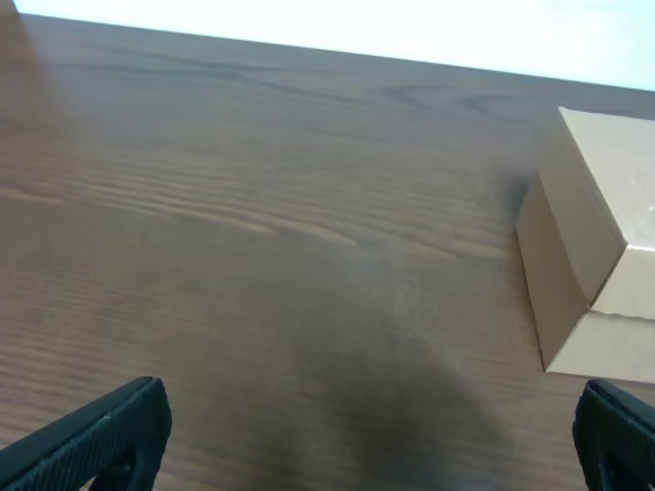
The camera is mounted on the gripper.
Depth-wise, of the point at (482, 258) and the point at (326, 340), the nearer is the point at (326, 340).
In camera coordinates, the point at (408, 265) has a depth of 31.0 centimeters.
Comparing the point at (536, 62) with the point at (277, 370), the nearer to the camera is the point at (277, 370).
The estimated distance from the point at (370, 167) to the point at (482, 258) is 13.5 centimeters.
